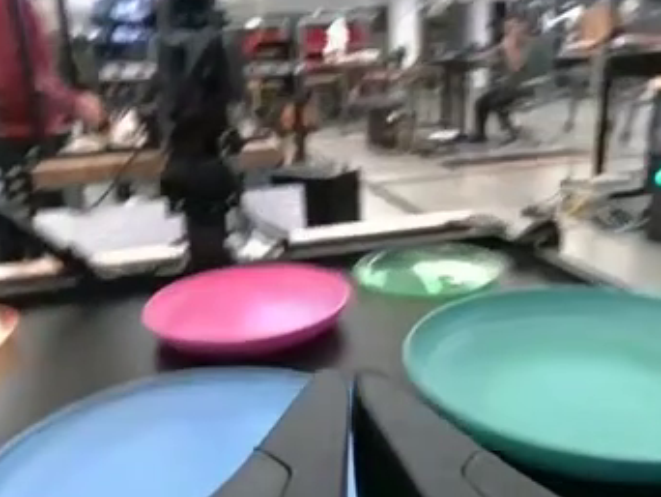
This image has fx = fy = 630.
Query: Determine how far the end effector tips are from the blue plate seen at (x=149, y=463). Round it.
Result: Close to 0.32 m.
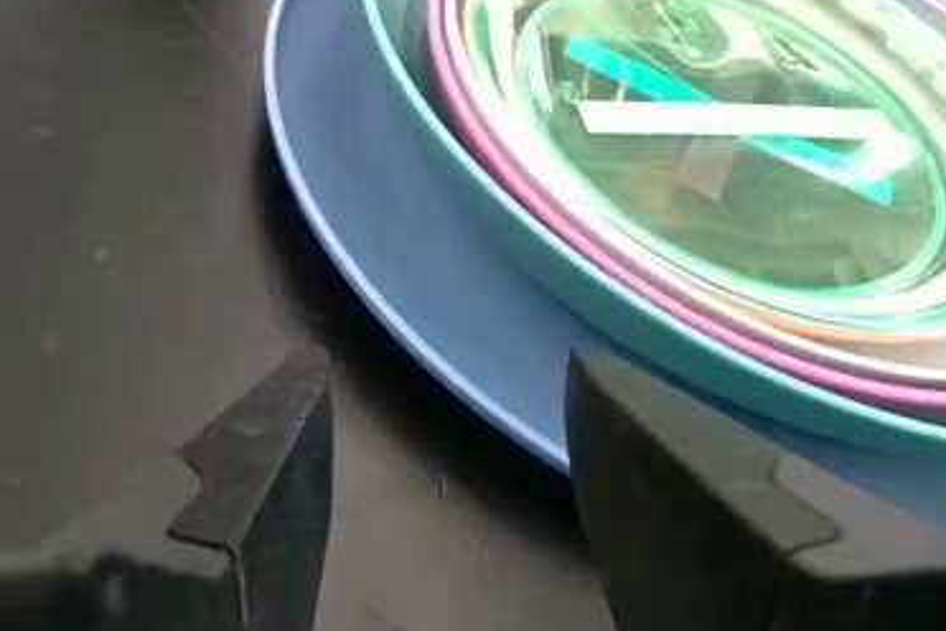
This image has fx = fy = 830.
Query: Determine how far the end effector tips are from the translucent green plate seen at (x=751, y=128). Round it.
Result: Close to 0.17 m.
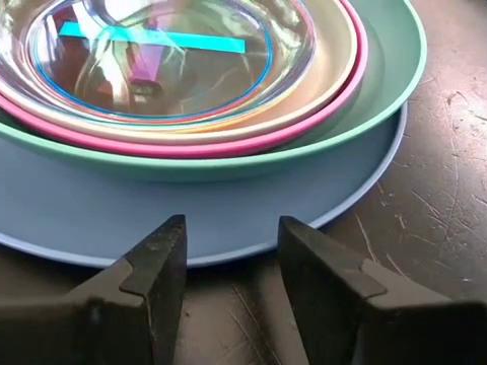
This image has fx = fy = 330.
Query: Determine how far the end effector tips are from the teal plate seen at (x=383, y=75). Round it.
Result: Close to 0.12 m.
